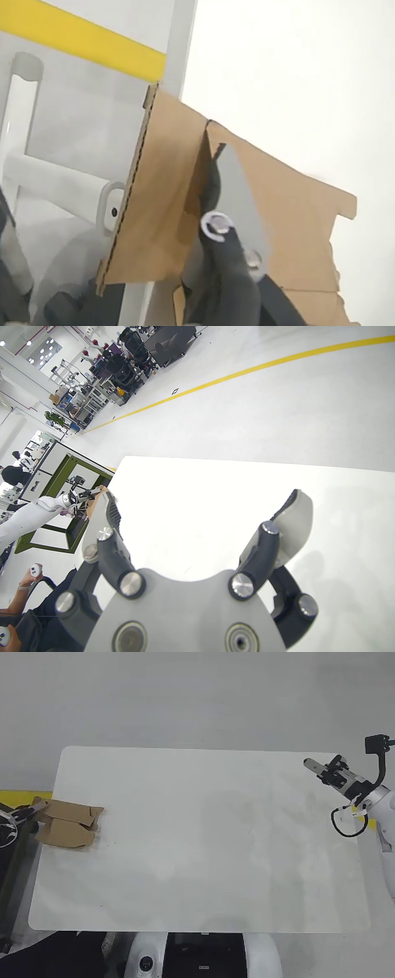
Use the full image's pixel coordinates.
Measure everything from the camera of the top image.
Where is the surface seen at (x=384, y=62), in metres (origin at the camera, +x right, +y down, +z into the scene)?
(0.186, -0.102, 0.364)

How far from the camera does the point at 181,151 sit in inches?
5.56

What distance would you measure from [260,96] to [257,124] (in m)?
0.016

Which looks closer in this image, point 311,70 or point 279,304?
point 279,304

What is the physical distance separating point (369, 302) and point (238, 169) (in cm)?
43.2

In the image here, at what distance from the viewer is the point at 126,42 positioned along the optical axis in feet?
2.786

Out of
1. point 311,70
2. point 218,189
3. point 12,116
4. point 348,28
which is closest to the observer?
point 218,189

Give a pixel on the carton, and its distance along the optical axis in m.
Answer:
(286,216), 0.211 m

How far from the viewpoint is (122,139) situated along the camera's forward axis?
87.8 cm

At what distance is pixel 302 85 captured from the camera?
226mm

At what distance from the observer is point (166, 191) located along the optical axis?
5.45 inches

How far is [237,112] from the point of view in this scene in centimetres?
17.6

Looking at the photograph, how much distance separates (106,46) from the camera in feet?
2.618

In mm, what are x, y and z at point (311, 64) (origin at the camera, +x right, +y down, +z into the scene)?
(75, -66, 232)

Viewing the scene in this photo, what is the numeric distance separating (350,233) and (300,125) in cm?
17.0

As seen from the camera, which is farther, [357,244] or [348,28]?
[357,244]

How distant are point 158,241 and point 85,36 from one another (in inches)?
29.68

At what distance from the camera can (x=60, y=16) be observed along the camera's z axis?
0.688 meters
